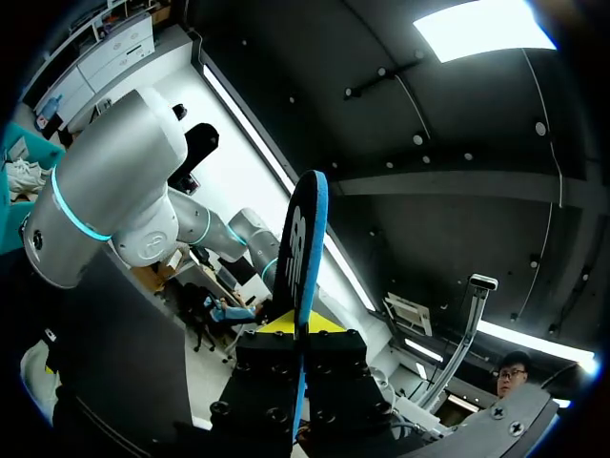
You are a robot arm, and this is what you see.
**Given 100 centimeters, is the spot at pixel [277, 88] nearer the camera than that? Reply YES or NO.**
NO.

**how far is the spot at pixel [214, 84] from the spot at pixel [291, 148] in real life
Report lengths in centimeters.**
169.6 centimeters.

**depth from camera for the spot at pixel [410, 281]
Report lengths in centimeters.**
346.4 centimeters.

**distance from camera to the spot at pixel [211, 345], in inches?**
90.3 inches.

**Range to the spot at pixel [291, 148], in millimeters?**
2991 millimeters.

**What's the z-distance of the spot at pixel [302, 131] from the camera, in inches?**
118.3 inches.

